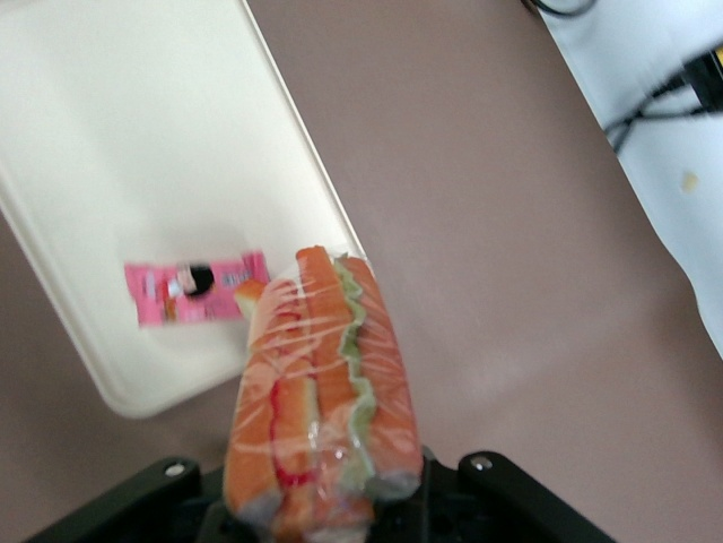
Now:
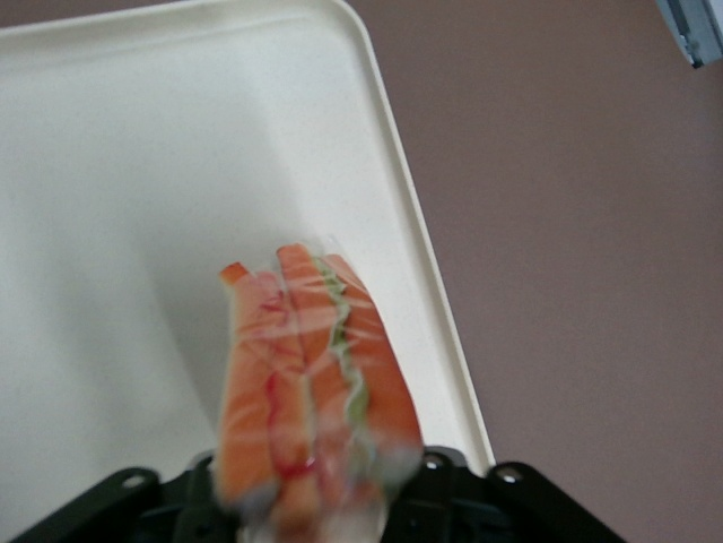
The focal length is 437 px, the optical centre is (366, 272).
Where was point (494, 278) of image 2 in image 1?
[319, 75]
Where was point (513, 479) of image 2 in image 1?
on the gripper
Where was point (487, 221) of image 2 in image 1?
[310, 41]
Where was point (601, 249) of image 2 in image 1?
[388, 48]
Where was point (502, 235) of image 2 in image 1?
[320, 49]
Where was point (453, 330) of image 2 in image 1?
[295, 106]
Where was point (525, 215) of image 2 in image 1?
[334, 34]
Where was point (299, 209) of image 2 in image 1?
[199, 51]
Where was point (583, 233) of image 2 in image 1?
[374, 40]
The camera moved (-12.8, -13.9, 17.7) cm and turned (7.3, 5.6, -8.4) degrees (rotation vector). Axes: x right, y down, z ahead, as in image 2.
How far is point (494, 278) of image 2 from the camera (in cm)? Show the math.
Match in image 1: (319, 75)
Lens distortion: small
With the camera's turn undone = (319, 75) rotated by (-7.3, -5.6, 8.4) degrees = (303, 129)
Disparity in x = 303 − 494 = -191 px
Pixels from centre = 303 − 366 = -63 px
Depth = (focal length × move right − pixels from centre × move ahead) / disparity = (437 × (-12.8) − (-63) × 17.7) / (-191) = (-5593.6 − (-1115.1)) / (-191) = -4478.5 / (-191) = 23.4 cm
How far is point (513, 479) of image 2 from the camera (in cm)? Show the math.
Match in image 1: it moves with the camera, so can't triangulate
Depth by eye ≈ 9.8 cm
